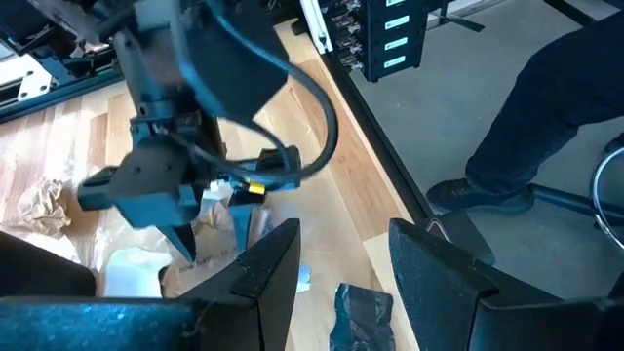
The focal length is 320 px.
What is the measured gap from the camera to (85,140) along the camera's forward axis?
1.430 feet

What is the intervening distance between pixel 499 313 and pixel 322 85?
0.392 metres

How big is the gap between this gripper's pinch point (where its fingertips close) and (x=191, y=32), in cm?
11.9

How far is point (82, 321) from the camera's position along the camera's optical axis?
0.036m

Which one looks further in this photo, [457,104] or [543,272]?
[457,104]

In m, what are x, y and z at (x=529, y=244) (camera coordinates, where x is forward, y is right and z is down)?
(0.994, 0.686, 0.211)

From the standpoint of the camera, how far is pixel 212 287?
0.203 ft

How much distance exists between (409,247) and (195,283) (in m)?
0.274

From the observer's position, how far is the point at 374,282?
278 millimetres

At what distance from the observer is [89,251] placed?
34.2cm

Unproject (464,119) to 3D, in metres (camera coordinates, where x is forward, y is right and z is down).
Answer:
(1.296, 0.620, -0.242)

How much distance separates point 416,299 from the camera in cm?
8.2

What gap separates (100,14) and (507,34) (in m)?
1.814

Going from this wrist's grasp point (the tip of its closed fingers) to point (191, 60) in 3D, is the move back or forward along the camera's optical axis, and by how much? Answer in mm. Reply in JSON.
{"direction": "forward", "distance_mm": 42}

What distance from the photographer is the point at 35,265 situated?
0.258m

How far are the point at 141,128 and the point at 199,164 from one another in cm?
5.3

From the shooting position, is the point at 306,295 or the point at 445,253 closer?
the point at 445,253

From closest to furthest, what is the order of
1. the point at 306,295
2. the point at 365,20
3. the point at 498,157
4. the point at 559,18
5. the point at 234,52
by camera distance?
the point at 234,52 < the point at 306,295 < the point at 365,20 < the point at 498,157 < the point at 559,18

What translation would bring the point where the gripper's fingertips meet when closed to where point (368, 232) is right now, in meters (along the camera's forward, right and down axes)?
(0.193, 0.041, 0.033)

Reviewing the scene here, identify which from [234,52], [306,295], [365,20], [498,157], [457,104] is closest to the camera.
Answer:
[234,52]

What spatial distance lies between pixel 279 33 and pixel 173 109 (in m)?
0.325

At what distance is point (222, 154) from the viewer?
0.260 meters

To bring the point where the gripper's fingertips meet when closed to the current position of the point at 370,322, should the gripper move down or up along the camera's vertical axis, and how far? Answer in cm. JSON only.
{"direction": "down", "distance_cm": 10.1}

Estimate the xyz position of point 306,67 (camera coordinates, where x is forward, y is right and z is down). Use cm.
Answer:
(43.8, -1.1, -15.3)

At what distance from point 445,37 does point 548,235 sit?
1060mm

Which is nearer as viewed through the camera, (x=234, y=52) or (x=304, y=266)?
(x=234, y=52)

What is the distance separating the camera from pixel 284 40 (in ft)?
1.567
